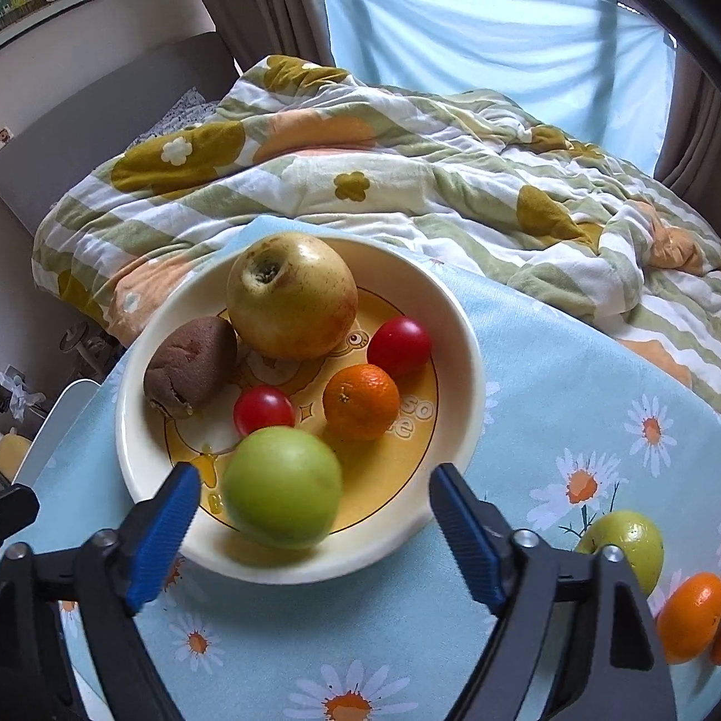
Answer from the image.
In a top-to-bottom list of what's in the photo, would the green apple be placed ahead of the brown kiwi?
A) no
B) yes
A
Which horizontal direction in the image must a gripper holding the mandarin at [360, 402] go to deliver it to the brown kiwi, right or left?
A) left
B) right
A
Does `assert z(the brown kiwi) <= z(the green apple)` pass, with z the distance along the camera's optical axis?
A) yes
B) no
B
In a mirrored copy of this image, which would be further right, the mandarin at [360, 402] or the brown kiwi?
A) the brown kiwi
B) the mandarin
A
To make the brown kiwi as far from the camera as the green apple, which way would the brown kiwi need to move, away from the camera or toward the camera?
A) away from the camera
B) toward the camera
B
